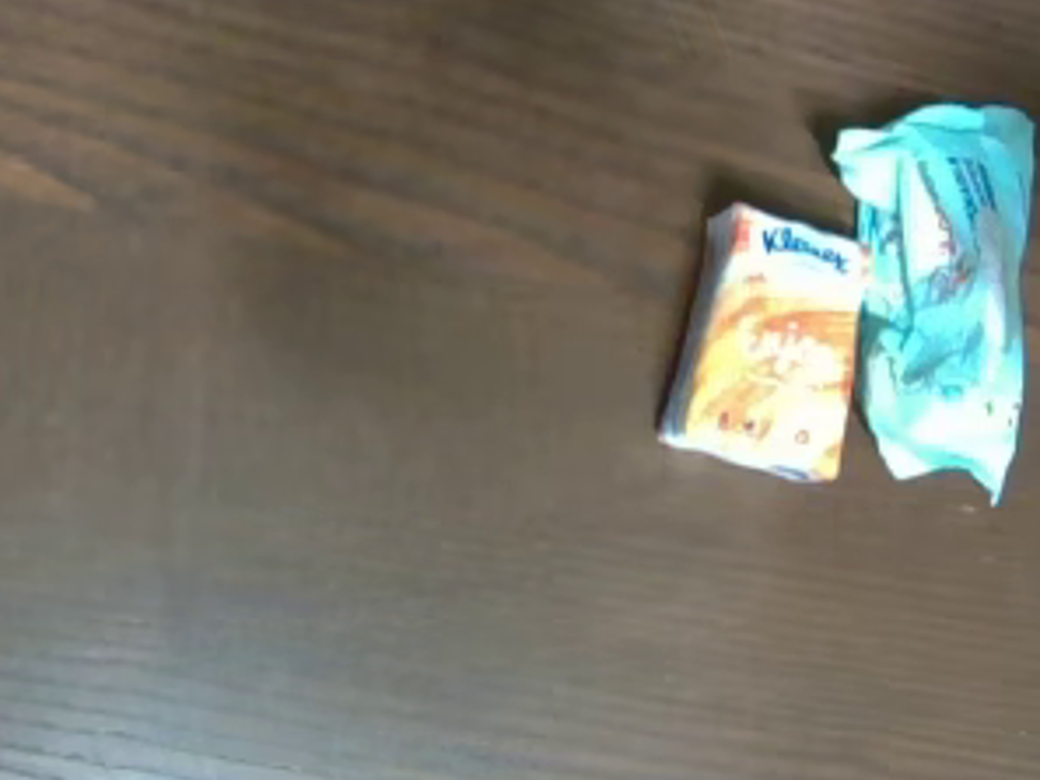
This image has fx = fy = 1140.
Prompt: In a NumPy image array indexed as img[row, col] with row 0 at the top, is the row index of the teal packet at [936, 169] larger than that of the orange packet at [765, 376]?
(a) no
(b) yes
Response: (a)

Prompt: To centre the teal packet at [936, 169] in the photo, should the teal packet at [936, 169] be slid left or right, as seen from the camera?
(a) left
(b) right
Response: (a)

Prompt: For someone standing in front of the camera and facing it, is the teal packet at [936, 169] to their right or left?
(a) right
(b) left
Response: (b)

